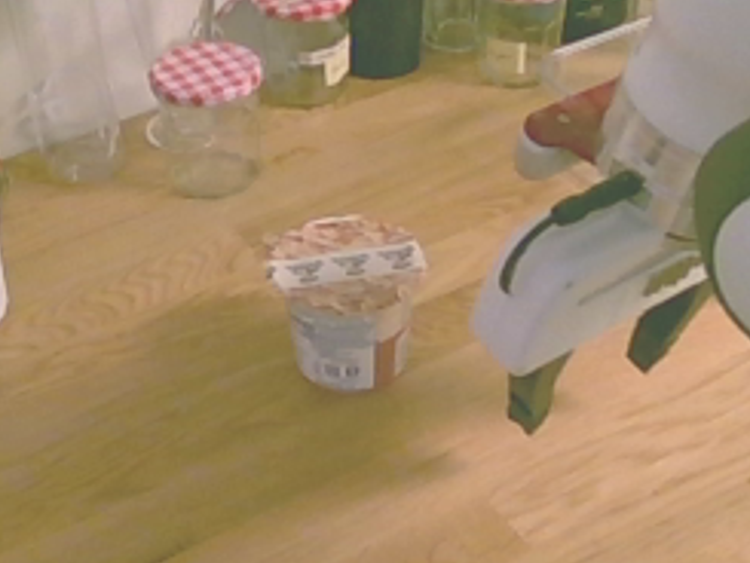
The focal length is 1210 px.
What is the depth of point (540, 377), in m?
0.61
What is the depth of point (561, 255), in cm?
51.4
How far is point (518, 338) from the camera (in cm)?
53.6
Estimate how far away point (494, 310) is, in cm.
54.4
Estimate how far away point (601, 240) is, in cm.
52.0
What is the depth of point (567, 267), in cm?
51.2
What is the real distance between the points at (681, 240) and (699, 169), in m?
0.06
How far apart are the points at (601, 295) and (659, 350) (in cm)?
14.6
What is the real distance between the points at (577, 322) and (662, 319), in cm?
13.1
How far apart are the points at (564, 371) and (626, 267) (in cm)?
8.3
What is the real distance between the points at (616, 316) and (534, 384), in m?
0.07
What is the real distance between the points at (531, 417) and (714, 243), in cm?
26.1
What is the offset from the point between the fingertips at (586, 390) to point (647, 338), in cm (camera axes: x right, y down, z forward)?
3.5, -2.9, 0.0
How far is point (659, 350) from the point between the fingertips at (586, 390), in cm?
4.6
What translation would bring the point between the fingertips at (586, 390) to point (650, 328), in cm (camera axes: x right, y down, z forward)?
3.5, -3.5, -0.5
